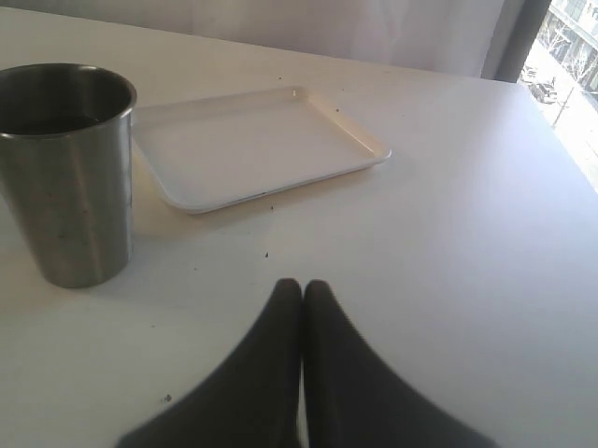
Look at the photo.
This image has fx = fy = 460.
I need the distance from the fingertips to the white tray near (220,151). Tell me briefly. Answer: The gap is 14.1 in.
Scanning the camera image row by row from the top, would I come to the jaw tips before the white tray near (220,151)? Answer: No.
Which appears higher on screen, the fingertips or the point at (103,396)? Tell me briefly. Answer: The fingertips are higher in the shot.
